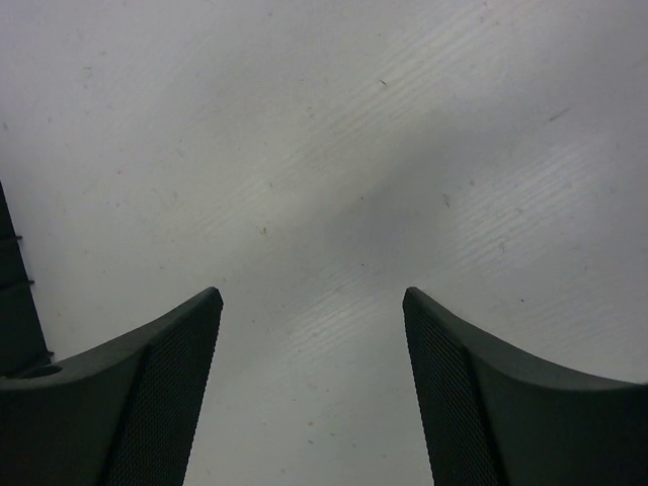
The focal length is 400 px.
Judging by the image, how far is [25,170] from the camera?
253mm

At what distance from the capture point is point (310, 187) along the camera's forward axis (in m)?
0.215

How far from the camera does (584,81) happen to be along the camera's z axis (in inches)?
6.81

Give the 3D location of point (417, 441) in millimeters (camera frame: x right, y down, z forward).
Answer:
(56, 125, 250)

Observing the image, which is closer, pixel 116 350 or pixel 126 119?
pixel 116 350

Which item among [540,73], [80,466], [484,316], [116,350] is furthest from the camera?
[484,316]

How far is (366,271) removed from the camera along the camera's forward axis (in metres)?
0.223

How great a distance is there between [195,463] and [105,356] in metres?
0.258

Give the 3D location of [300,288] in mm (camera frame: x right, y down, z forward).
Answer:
(-18, 25, 235)

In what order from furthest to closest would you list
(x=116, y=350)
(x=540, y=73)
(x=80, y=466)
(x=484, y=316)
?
(x=484, y=316) → (x=540, y=73) → (x=116, y=350) → (x=80, y=466)

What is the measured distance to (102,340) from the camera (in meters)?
0.283

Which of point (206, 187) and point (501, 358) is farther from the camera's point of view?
point (206, 187)

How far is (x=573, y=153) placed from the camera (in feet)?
0.598

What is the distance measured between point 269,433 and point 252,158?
18.9 centimetres

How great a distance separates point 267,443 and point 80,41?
0.914ft

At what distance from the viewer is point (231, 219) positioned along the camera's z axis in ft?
0.758

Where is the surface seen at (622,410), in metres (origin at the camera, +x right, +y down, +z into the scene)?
(0.033, 0.019, 0.044)

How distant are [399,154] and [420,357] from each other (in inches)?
4.49

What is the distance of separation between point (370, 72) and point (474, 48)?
48 mm

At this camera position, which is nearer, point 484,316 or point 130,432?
point 130,432

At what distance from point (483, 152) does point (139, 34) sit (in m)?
0.191

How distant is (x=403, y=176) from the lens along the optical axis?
202 millimetres

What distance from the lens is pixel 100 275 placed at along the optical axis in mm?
265
